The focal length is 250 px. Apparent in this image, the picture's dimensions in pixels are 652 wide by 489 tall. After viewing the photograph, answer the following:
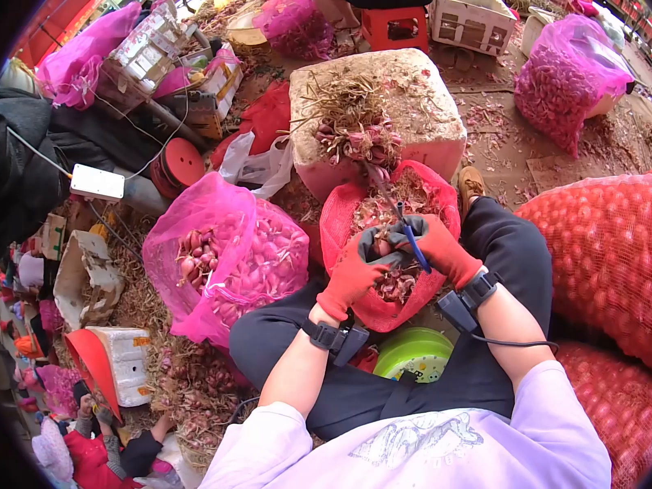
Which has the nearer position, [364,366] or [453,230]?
[453,230]

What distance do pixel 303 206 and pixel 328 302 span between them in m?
0.606

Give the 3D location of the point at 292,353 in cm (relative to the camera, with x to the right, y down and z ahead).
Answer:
(-5.0, 15.7, 33.7)

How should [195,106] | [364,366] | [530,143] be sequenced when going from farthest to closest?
[195,106] → [530,143] → [364,366]

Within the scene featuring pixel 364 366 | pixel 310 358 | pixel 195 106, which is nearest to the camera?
pixel 310 358

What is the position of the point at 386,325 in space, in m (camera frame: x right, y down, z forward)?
(0.129, 0.177, 0.512)

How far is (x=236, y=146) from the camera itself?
862mm

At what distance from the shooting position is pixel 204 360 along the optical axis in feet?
2.530

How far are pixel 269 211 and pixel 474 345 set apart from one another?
21.26 inches

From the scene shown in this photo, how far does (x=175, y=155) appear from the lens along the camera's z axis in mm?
914

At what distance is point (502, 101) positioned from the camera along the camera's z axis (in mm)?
835

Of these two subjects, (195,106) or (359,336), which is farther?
(195,106)

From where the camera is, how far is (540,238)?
0.997ft

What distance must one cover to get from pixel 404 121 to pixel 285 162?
0.470 m

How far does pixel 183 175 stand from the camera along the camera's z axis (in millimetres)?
927

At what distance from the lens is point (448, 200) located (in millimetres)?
504

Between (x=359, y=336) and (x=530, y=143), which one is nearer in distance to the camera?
(x=359, y=336)

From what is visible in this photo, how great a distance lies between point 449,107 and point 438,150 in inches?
5.02

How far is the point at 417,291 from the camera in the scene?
1.690ft

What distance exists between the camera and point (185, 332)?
450 millimetres

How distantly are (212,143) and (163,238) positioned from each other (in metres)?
0.796

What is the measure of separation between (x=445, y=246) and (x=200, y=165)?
1149 millimetres

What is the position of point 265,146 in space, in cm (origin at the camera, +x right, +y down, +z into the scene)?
(-24.9, -39.3, 93.6)
